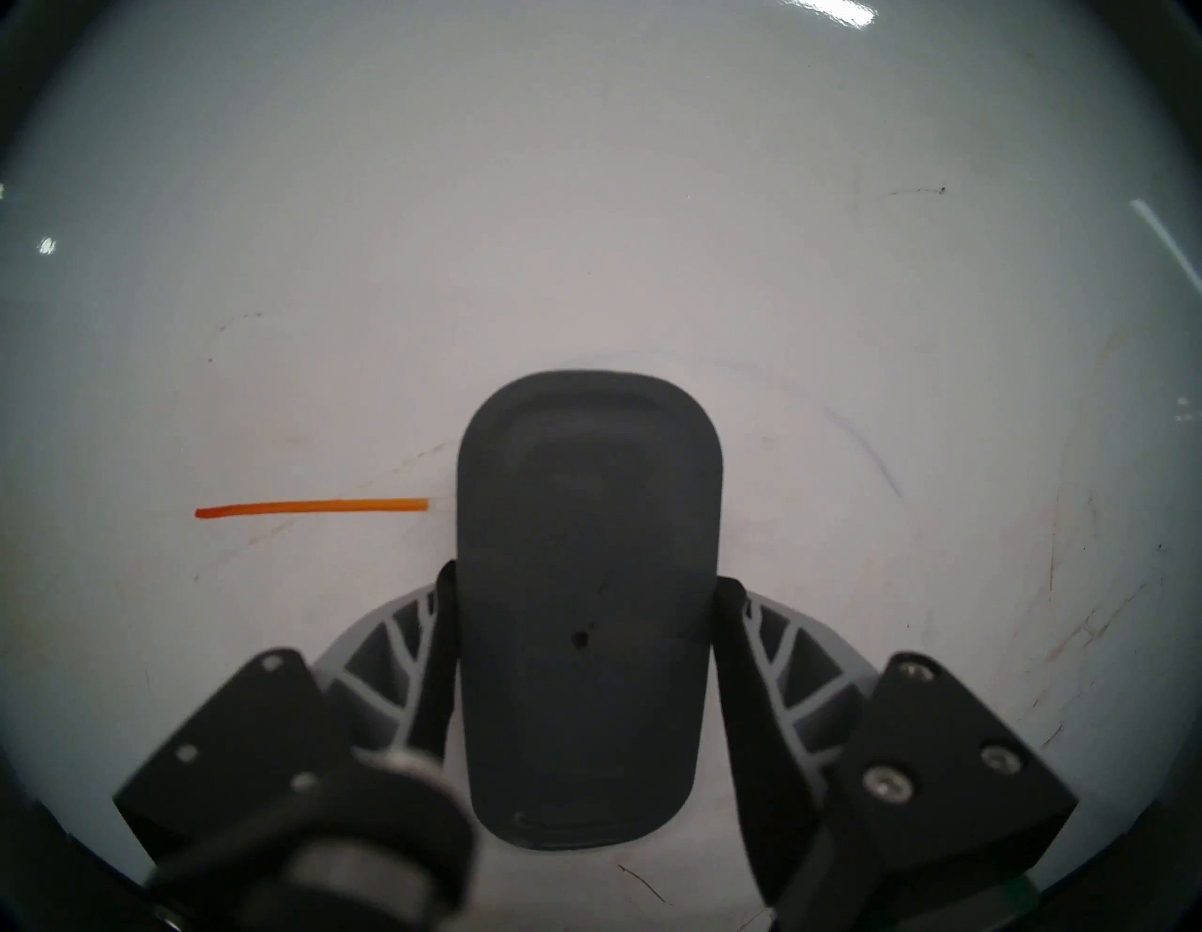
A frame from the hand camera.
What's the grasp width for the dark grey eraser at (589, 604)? 5.7 cm.
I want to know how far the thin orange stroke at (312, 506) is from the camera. 10.7 cm.
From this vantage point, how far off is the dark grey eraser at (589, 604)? 9.8 cm.
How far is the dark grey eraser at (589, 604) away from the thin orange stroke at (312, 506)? 7.2 cm.
